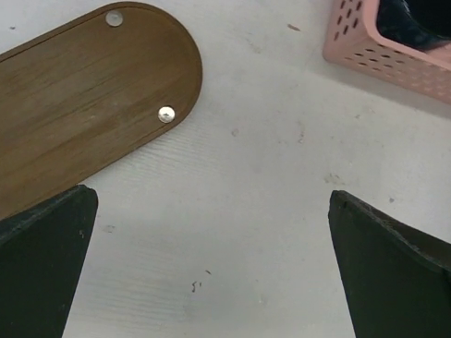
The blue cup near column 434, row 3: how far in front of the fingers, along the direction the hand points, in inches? Around 8.5 in to go.
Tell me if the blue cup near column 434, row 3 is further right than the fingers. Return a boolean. true
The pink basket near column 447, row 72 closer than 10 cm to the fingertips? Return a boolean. false
